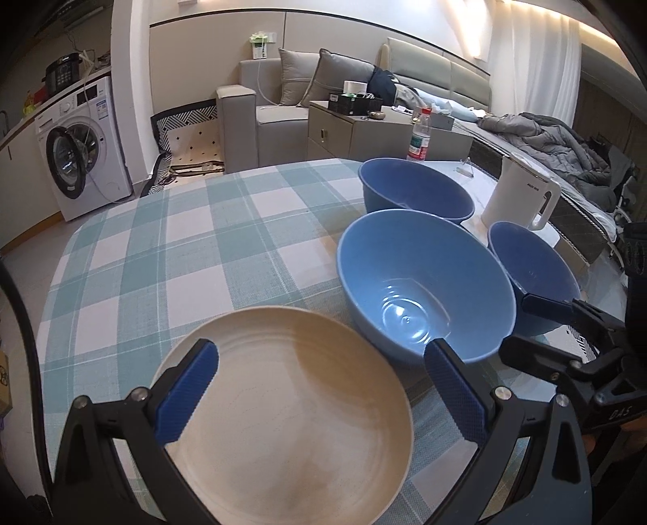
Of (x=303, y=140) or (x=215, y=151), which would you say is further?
(x=215, y=151)

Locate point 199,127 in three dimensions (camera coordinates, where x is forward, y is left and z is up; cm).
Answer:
(154.7, 96.2, 110.6)

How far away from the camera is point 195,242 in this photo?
313 mm

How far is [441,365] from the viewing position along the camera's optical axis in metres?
0.091

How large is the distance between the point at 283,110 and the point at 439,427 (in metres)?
1.663

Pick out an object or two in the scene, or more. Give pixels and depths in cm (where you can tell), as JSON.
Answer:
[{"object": "checked tablecloth", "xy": [170, 259], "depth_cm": 28.7}, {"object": "plastic bottle", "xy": [421, 137], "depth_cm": 71.8}, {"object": "white kettle", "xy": [522, 194], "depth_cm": 45.0}, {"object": "sofa", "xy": [283, 101], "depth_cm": 145.9}, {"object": "washing machine", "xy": [77, 150]}]

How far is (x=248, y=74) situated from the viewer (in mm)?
1319

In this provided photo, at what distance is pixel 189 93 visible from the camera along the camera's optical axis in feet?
4.359

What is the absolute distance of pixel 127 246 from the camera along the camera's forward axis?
0.970ft

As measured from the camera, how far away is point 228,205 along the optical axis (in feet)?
1.248

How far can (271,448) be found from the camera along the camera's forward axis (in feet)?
0.495

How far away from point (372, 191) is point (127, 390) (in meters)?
0.341

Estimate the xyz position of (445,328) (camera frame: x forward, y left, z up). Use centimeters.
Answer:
(23.1, -12.9, -6.4)

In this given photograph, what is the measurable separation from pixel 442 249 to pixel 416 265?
0.034 m

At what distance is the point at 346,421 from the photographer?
0.161 meters

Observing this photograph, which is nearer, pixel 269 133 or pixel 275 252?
pixel 275 252

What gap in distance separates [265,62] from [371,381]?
1.962 m

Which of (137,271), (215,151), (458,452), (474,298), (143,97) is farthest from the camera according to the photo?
(215,151)
